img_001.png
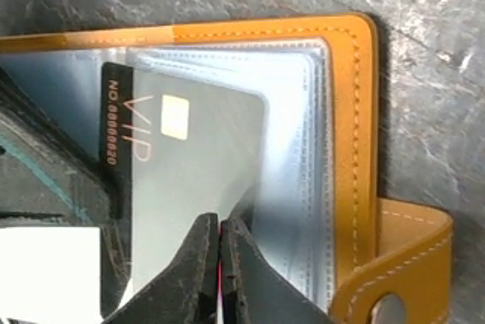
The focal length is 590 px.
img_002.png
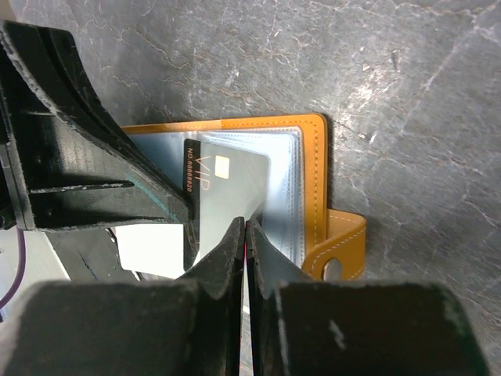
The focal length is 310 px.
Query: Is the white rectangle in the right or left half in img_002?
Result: left
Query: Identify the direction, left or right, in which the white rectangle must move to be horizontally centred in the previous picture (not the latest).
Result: right
